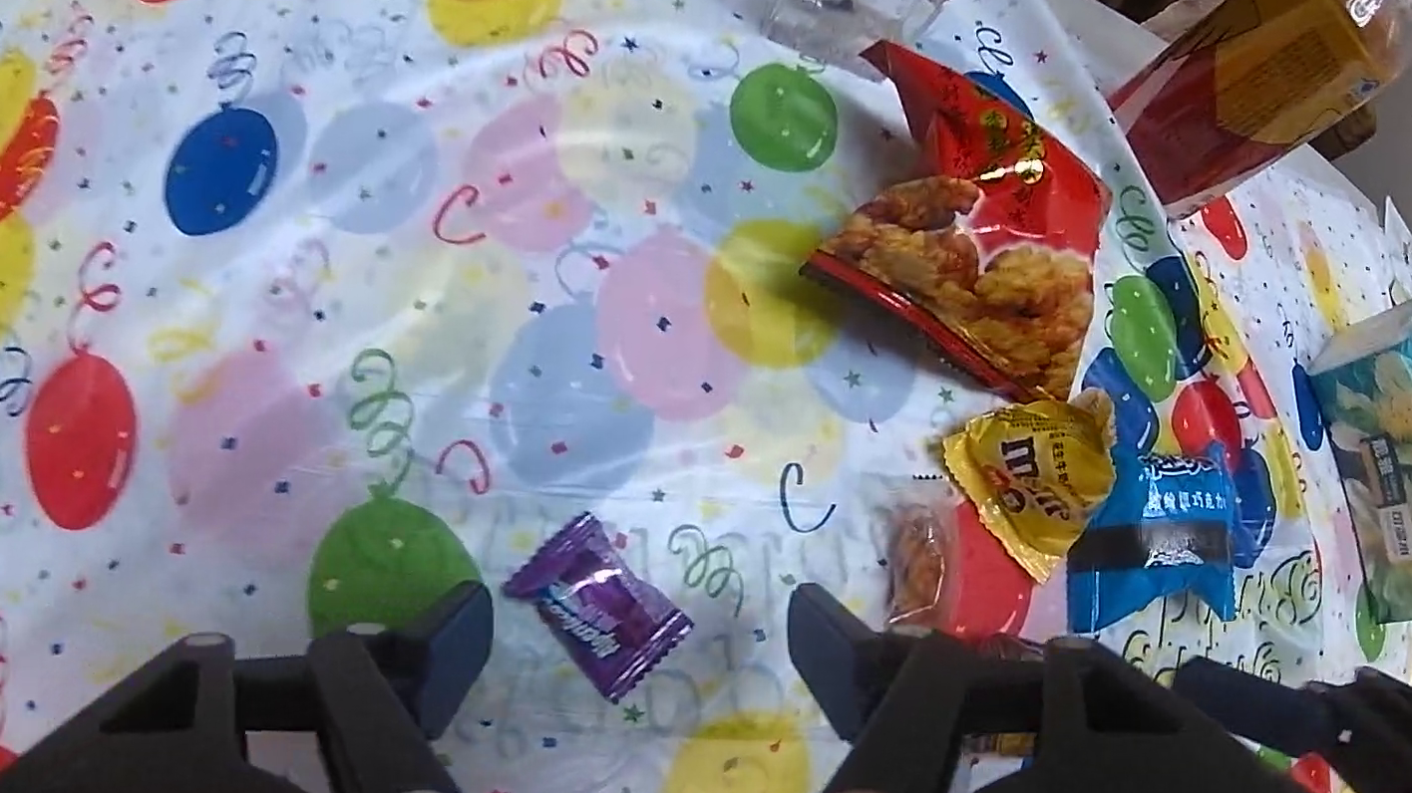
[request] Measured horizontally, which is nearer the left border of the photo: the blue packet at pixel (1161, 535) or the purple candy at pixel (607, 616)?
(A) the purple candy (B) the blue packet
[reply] A
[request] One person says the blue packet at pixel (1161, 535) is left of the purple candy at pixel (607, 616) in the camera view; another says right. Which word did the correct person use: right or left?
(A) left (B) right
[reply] B
